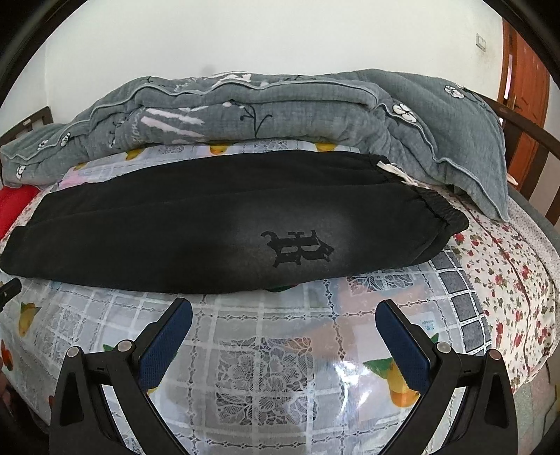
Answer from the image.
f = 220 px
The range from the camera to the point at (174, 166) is 38.7 cm.
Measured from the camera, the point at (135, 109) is 41.3 cm away.
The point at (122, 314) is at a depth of 16.8 cm.
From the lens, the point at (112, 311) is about 16.9 cm away.
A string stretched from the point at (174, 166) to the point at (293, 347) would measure 40.2 cm.
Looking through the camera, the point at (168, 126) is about 39.3 cm away.
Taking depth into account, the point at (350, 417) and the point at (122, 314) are 23.5 cm apart.
